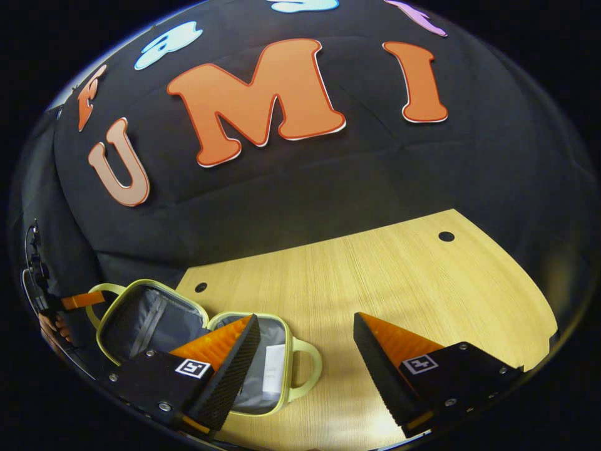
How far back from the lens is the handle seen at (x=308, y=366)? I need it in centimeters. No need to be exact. 30 centimeters
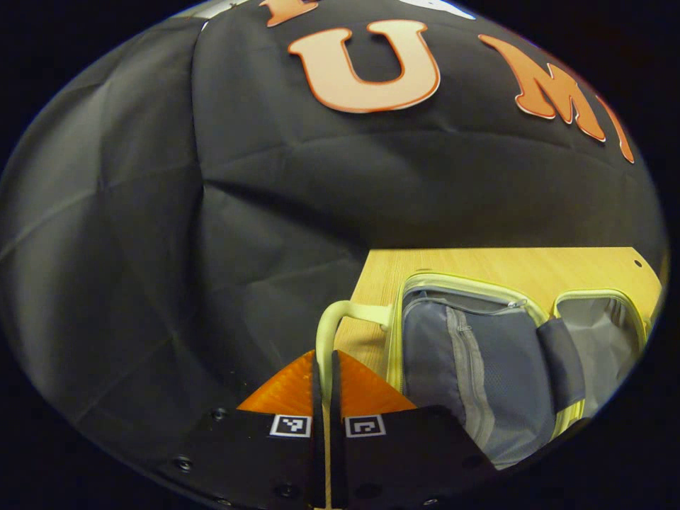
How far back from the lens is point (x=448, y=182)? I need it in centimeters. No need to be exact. 45 centimeters
